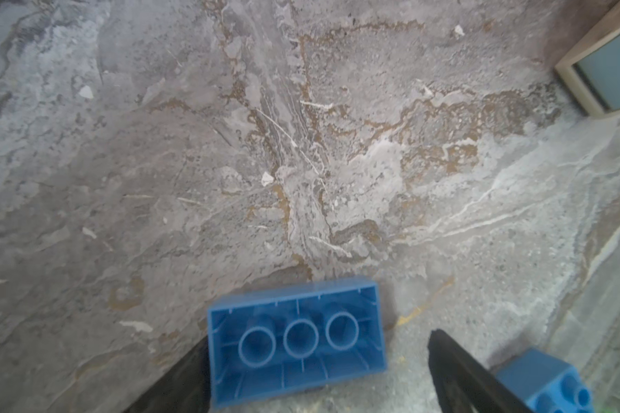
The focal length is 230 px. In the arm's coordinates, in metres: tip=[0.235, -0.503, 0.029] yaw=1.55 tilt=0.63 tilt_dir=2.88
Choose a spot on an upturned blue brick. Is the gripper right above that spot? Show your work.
Upturned blue brick: pixel (297, 340)
Going straight down, the gripper lands at: (325, 341)
Error right in the image ≈ -0.012 m
Error up in the image ≈ 0.003 m
Image right, in the arm's axes = (cos(yaw), sin(yaw)) = (cos(1.55), sin(1.55)) = (0.021, 1.000)
Image up, in the arm's axes = (-sin(yaw), cos(yaw)) = (-1.000, 0.021)
Move = error right × image right + error up × image up = -0.012 × (0.021, 1.000) + 0.003 × (-1.000, 0.021) = (-0.003, -0.012) m
New position = tip + move = (0.235, -0.503) + (-0.003, -0.012) = (0.232, -0.515) m
Distance to move = √((-0.003)² + (-0.012)²) = 0.012 m
Lined up (within 0.02 m)? 0.012 < 0.02, so yes
